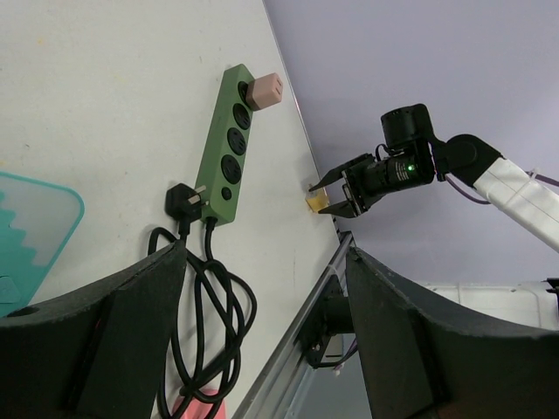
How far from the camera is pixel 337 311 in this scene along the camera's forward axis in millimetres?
584

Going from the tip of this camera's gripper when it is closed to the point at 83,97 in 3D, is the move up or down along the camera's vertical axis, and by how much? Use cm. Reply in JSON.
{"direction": "up", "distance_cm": 11.7}

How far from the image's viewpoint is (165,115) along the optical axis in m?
0.38

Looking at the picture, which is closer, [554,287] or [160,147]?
[160,147]

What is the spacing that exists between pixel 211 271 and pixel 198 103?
0.693 ft

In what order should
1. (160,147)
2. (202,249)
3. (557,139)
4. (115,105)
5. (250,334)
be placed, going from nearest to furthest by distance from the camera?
(115,105), (160,147), (202,249), (250,334), (557,139)

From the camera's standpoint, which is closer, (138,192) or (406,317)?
(406,317)

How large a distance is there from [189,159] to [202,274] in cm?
13.5

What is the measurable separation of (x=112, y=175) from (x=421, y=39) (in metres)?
0.63

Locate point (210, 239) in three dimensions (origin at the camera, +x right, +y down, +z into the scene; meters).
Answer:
(-0.075, 0.031, 0.380)

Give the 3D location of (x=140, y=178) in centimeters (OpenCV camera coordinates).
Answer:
(-13.3, -3.2, 32.9)

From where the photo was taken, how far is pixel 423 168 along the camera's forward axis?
512mm

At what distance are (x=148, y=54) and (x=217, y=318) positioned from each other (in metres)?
0.30

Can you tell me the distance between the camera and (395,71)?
2.280 feet

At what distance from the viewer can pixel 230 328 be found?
1.106 feet

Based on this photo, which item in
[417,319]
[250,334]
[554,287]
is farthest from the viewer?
[554,287]

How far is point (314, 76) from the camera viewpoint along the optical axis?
2.500 feet

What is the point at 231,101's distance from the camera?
449 mm

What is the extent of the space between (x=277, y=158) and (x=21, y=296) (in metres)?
0.45

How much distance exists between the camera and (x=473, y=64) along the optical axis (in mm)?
638

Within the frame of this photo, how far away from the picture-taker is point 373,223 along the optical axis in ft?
2.72

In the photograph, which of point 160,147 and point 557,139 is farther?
point 557,139

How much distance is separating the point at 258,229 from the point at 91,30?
0.30 meters

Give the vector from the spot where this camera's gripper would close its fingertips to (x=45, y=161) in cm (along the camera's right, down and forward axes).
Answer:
(-17.0, -5.6, 10.6)

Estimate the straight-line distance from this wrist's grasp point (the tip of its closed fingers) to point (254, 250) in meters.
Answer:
0.33

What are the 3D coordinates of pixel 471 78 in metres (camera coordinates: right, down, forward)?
(0.370, -0.254, 0.648)

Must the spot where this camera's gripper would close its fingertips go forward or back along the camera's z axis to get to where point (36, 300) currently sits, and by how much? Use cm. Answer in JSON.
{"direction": "forward", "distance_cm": 8.2}
